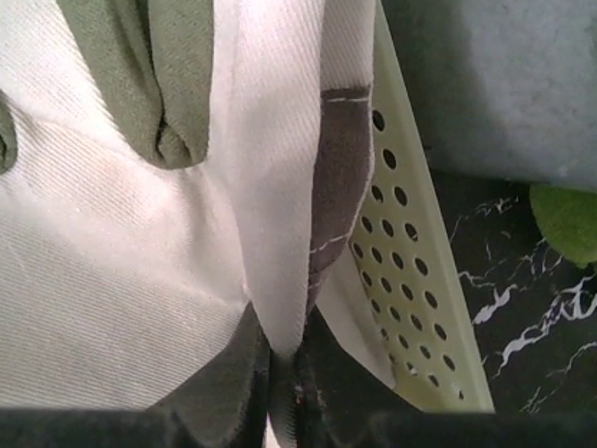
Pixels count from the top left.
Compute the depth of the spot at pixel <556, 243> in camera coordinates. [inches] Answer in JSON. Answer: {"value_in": 12.7}
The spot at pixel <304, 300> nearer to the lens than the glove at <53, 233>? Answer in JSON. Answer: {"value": true}
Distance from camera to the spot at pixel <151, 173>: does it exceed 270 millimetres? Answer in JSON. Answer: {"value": false}
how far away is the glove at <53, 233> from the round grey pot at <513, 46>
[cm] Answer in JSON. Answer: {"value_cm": 16.2}
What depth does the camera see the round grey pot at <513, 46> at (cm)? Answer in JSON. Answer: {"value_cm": 18.6}
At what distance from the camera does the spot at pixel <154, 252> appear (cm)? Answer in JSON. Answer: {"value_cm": 17.5}
